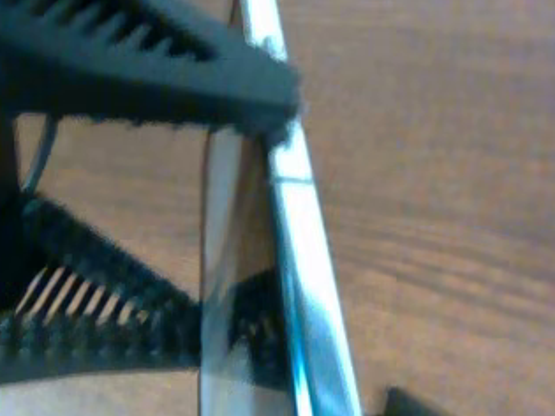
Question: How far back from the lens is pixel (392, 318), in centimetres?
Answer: 30.7 cm.

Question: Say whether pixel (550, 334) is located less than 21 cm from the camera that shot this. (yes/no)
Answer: No.

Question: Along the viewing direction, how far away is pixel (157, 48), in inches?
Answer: 3.7 in.

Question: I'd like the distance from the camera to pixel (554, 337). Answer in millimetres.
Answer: 292 mm.

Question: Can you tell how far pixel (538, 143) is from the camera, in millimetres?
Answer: 333 mm.

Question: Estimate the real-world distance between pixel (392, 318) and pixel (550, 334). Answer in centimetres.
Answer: 6.9 cm.

